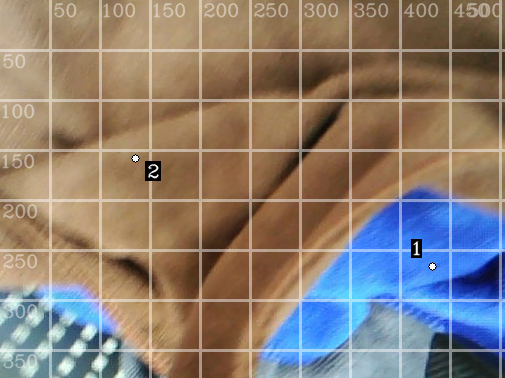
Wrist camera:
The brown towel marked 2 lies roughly 8 cm from the fingertips.
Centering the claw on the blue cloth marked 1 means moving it 6 cm right and 1 cm up.
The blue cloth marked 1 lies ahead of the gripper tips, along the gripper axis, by 4 cm.
